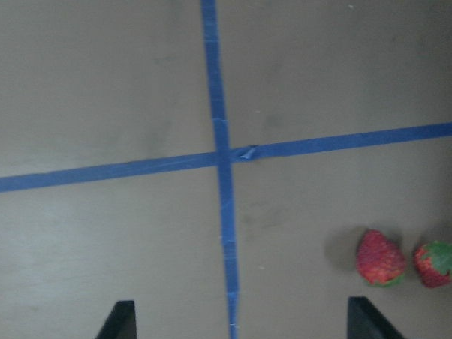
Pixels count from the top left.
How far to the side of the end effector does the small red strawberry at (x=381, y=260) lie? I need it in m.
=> Right: 0.103m.
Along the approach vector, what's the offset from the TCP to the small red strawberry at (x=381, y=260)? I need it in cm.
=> 8.1cm.
